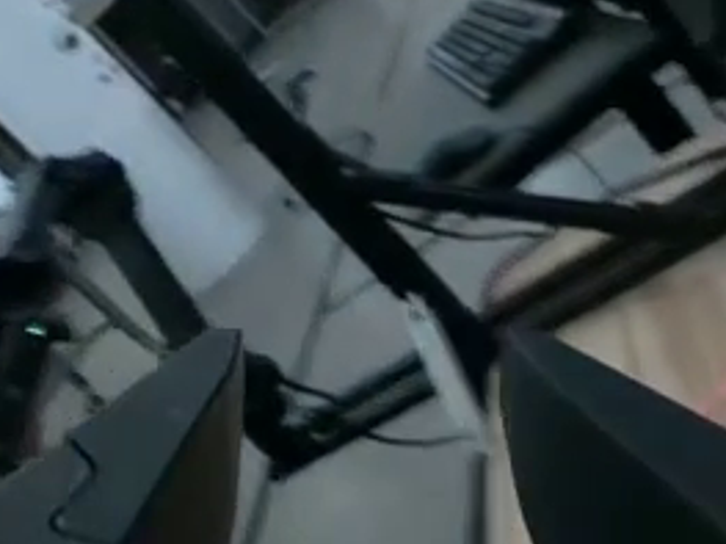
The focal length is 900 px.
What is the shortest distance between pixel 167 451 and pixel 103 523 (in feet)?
0.04

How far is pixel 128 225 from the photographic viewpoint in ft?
3.02

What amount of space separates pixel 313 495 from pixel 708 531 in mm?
2743

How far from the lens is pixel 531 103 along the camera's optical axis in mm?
1097

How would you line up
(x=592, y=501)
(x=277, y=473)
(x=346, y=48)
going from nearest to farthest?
(x=592, y=501)
(x=277, y=473)
(x=346, y=48)

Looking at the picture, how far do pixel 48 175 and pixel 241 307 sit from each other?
3648 mm

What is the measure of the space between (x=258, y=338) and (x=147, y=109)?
1424mm

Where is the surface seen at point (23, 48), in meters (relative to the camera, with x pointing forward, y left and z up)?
(4.255, 1.690, 1.110)

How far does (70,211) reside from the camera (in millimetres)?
873

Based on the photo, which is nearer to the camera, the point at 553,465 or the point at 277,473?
the point at 553,465

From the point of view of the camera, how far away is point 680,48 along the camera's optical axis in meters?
1.02

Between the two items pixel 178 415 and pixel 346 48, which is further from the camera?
pixel 346 48

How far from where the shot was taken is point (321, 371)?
10.690 ft

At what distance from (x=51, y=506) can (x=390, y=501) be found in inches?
96.52

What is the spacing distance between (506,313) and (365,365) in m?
2.19

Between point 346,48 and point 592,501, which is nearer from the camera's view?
point 592,501

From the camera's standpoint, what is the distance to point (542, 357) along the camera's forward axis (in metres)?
0.10

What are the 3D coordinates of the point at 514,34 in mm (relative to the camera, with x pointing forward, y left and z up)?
(1237, -208, 329)

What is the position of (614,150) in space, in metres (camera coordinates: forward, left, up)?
(1.002, -0.275, 0.135)

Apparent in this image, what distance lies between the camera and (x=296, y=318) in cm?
382.9

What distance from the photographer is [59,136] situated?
439.0 cm

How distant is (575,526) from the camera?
0.09 meters

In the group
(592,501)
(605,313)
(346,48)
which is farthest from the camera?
(346,48)
